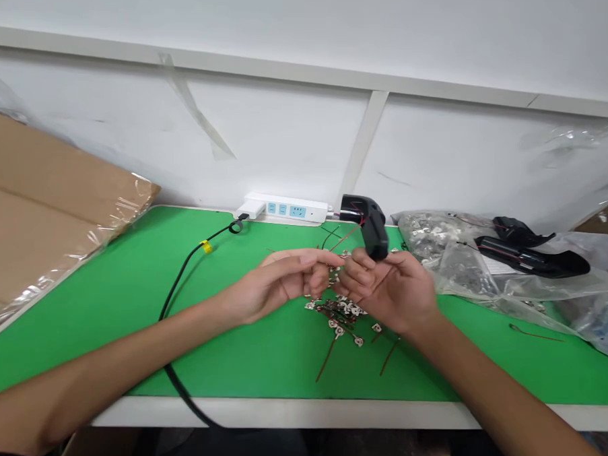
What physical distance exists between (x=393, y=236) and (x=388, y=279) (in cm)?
23.7

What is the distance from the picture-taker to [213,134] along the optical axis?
1.200 ft

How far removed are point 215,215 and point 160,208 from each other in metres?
0.116

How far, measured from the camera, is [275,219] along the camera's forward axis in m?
0.484

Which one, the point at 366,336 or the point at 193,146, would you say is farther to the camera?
the point at 193,146

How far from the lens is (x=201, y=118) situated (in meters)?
0.345

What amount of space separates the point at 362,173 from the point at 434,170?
0.151 meters

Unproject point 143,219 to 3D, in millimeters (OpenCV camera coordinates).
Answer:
(-315, -24, 440)

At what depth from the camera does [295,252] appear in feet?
0.842

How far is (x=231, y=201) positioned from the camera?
0.509m

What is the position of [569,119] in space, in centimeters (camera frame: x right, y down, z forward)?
(42.3, -22.9, 30.4)

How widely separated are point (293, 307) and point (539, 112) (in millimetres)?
539

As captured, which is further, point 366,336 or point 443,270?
point 443,270

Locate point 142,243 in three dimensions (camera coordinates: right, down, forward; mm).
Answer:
(-276, 36, 386)

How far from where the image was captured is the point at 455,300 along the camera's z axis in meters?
0.339

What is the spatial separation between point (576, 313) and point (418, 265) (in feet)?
1.170

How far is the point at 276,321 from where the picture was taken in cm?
29.6

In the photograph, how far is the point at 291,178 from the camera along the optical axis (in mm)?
438

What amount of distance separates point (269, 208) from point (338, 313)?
293 millimetres

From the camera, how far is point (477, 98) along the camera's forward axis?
0.283m

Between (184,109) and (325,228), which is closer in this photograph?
(184,109)
